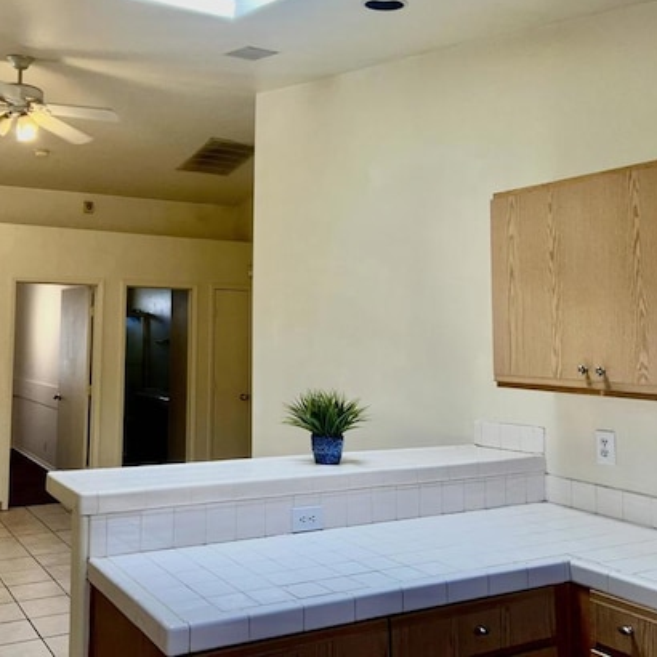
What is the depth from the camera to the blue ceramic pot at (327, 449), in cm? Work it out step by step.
Opposite edges: (311, 448), (343, 448)
Physical size across the line of sight: about 10.8 cm
Size in the image = 343 - 311 = 32 px
Focal length: about 750 px
Distance = focal length * physical size / size in the image = 750 * 10.8 / 32 = 253.1 cm
